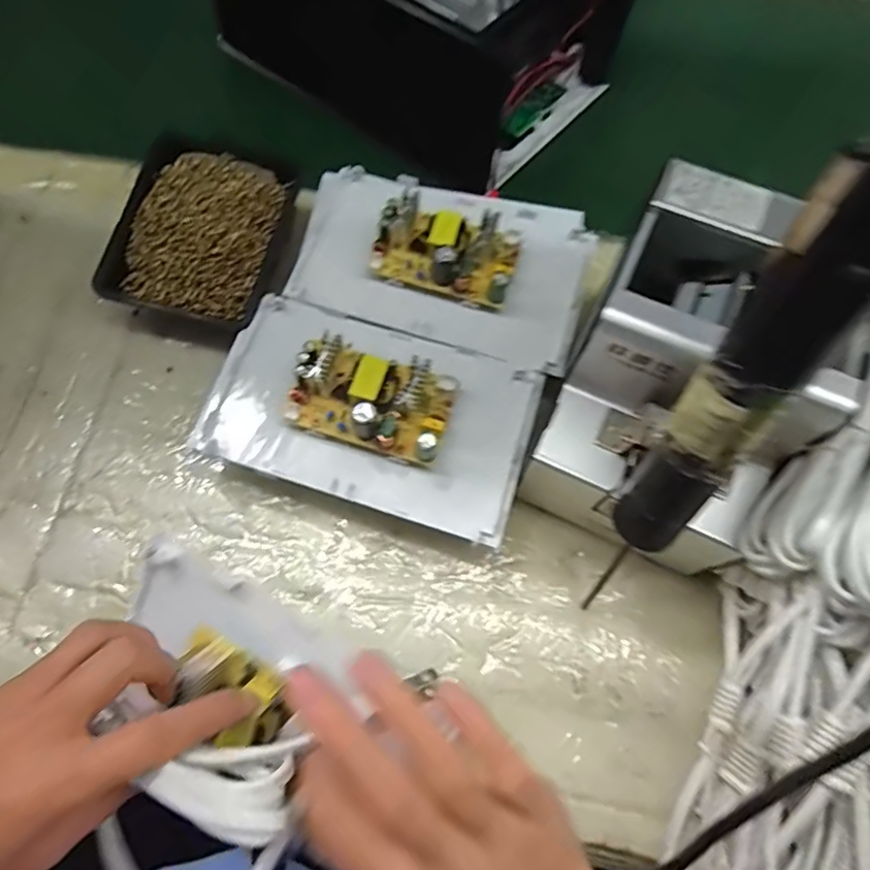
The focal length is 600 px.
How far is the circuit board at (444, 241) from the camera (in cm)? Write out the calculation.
Edge pixels: (377, 227), (515, 270)
Physical size ≈ 10.0 cm
Size in pixels = √((515 - 377)² + (270 - 227)²) = 145 px
Distance = focal length × physical size / size in pixels = 600 × 10.0 / 145 = 41.4 cm
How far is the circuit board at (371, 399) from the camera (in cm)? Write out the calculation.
Edge pixels: (293, 372), (448, 421)
Physical size ≈ 10.0 cm
Size in pixels = √((448 - 293)² + (421 - 372)²) = 163 px
Distance = focal length × physical size / size in pixels = 600 × 10.0 / 163 = 36.8 cm
